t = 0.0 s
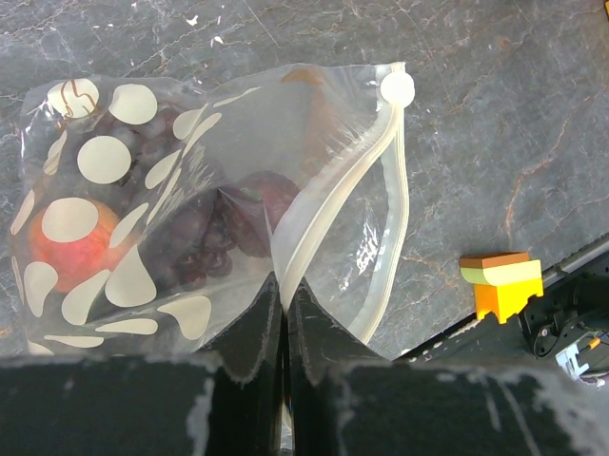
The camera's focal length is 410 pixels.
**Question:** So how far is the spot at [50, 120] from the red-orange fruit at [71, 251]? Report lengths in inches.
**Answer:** 3.9

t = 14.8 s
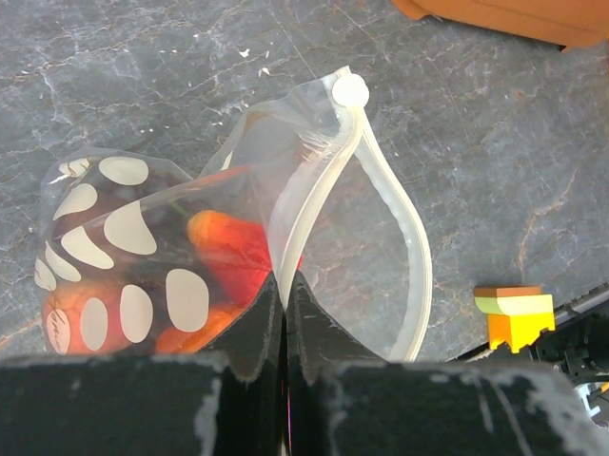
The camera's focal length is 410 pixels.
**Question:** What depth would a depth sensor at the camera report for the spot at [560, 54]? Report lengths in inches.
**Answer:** 22.3

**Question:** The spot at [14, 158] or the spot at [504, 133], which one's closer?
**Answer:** spot at [14, 158]

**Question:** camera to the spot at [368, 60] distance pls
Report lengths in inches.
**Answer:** 17.4

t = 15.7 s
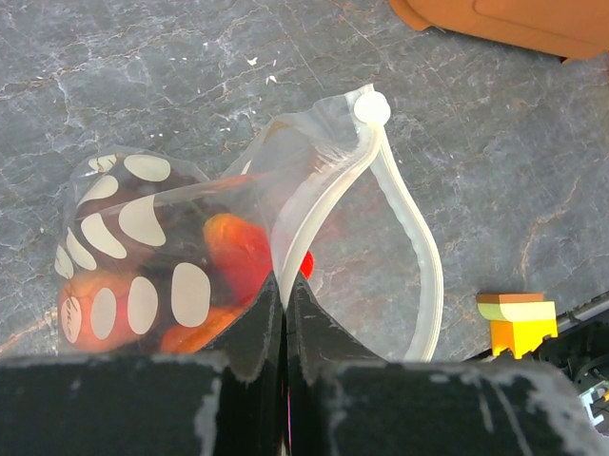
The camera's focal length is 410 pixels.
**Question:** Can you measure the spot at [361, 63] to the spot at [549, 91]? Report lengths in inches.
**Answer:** 11.4

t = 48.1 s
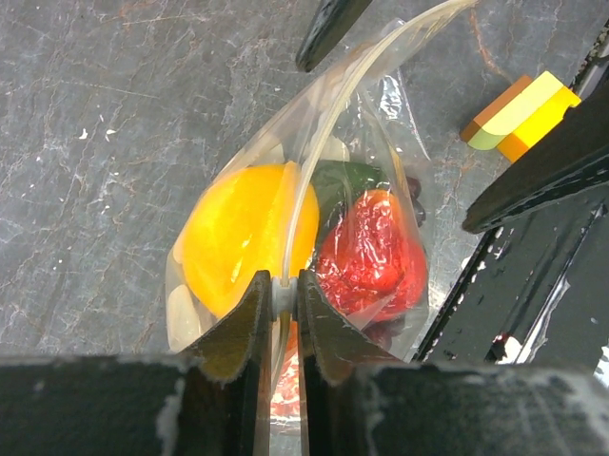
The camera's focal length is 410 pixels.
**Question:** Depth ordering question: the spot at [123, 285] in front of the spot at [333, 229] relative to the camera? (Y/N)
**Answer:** N.

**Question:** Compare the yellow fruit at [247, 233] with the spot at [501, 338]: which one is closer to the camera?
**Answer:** yellow fruit at [247, 233]

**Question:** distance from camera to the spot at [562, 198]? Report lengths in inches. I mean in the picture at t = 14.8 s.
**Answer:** 20.9

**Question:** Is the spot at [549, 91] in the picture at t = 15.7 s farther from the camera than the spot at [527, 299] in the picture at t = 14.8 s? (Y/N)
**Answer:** Y.

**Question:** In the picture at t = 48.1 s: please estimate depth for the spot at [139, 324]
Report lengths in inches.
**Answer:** 13.1

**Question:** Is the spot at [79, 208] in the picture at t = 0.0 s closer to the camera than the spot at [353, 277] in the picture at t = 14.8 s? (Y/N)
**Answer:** Y.

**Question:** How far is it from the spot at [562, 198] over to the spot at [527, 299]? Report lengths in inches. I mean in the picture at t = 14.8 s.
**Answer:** 6.8

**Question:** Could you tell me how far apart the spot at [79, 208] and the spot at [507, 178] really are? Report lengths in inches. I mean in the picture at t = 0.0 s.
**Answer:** 17.1

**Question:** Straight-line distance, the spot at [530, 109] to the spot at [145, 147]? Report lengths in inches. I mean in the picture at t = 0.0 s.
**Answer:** 17.1

